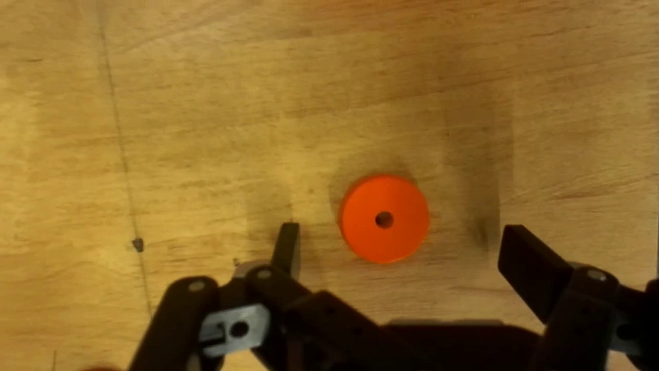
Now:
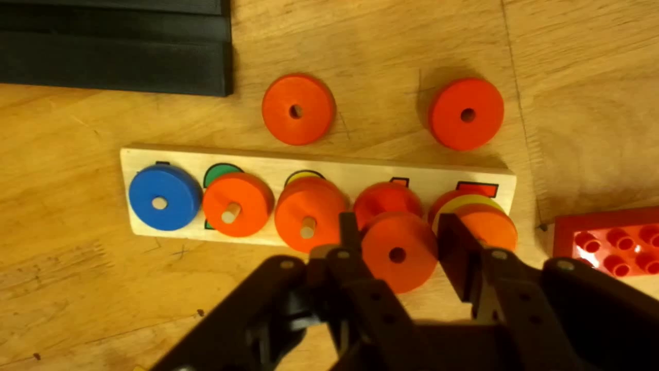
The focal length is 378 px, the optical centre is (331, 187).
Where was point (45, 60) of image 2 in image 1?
out of view
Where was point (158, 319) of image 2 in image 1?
out of view
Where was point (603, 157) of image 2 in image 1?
out of view
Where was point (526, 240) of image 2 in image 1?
out of view
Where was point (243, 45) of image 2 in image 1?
out of view
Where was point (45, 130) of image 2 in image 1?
out of view
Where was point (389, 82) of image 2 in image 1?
[17, 356]
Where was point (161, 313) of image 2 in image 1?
out of view
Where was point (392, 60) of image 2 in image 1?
[23, 334]
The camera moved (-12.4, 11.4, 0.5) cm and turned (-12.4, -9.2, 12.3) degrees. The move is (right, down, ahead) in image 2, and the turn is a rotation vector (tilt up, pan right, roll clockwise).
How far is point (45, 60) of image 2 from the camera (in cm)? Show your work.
In image 1: out of view, so can't triangulate
Depth by eye ~ 18.8 cm
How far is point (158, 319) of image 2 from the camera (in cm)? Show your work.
In image 1: out of view, so can't triangulate
Depth by eye ~ 26.1 cm
